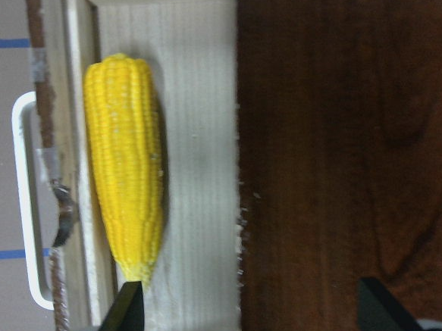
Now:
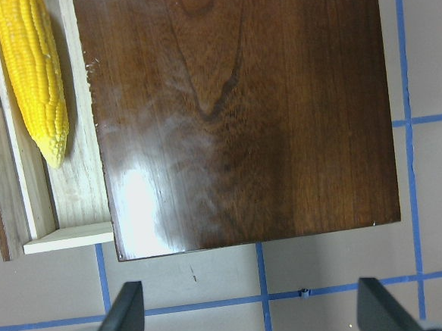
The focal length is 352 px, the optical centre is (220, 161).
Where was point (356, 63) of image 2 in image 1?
out of view
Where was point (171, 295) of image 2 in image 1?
out of view
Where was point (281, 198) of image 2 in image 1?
out of view
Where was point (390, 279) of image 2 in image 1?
out of view
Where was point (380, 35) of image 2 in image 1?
out of view
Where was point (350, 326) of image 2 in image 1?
out of view
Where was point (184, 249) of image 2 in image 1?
out of view
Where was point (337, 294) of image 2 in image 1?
out of view
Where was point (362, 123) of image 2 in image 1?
out of view
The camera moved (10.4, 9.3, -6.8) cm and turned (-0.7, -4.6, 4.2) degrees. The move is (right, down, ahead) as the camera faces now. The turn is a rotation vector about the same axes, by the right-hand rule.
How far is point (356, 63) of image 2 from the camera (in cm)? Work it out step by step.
In image 1: out of view, so can't triangulate
Estimated depth ≈ 30.2 cm
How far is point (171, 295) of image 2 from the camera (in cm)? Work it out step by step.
In image 1: out of view, so can't triangulate
Estimated depth ≈ 53.7 cm
